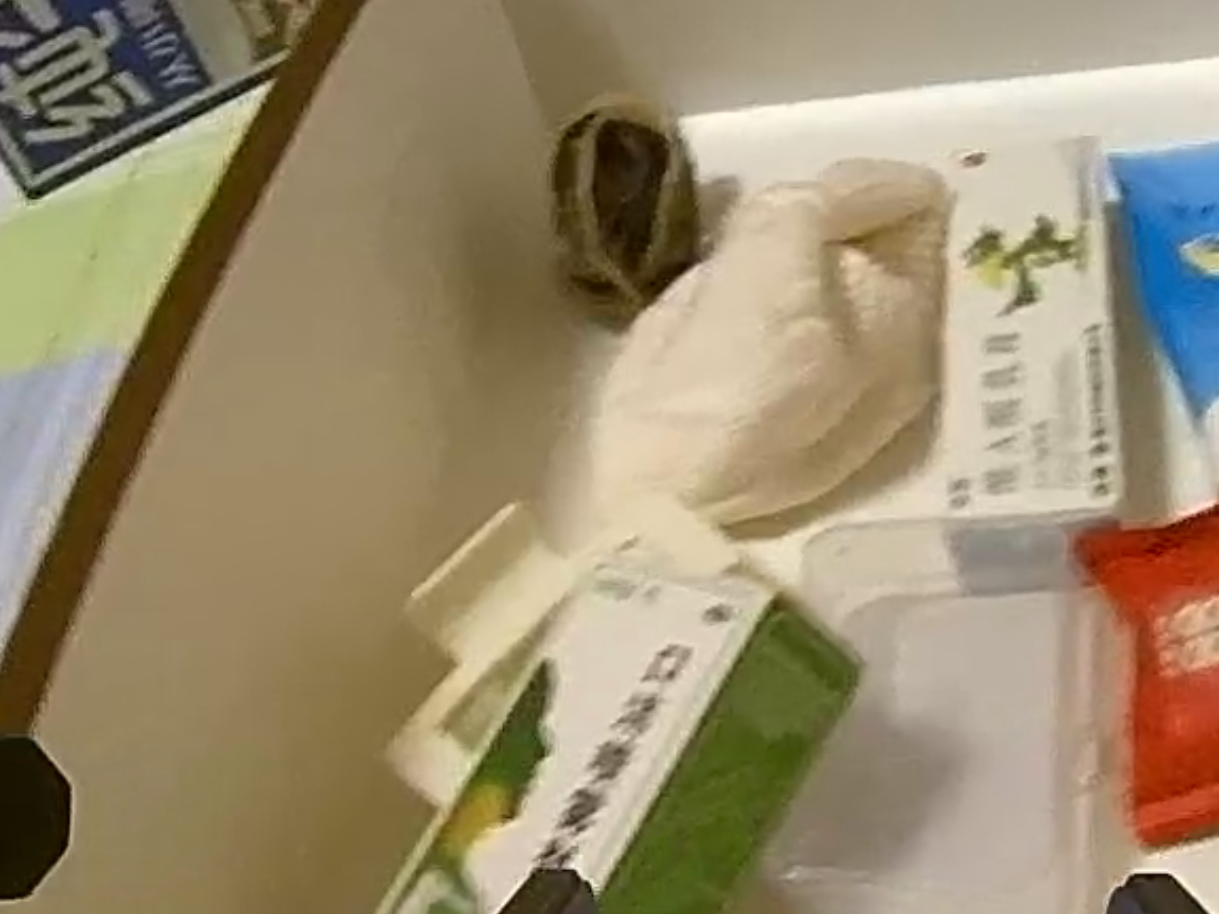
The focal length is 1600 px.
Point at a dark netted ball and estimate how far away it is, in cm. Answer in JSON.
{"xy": [624, 196], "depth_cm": 42.0}
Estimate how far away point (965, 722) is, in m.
0.336
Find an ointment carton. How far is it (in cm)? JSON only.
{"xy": [1033, 334], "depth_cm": 36.8}
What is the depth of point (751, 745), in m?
0.287
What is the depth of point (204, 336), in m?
0.311
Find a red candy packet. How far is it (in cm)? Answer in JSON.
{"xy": [1207, 660], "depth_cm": 30.7}
